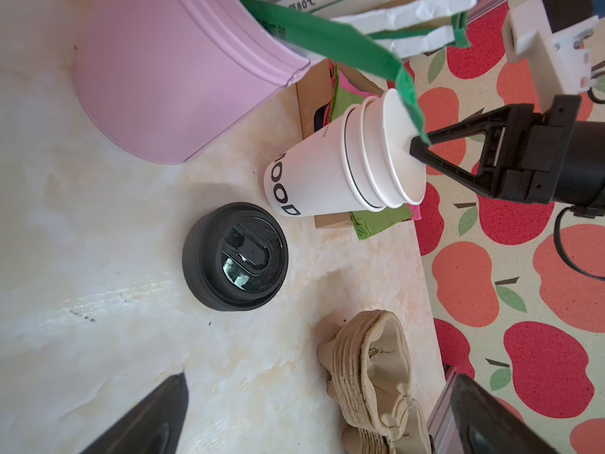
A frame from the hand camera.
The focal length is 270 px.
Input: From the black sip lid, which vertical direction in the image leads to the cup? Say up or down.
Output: Up.
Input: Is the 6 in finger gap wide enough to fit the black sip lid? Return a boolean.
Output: True
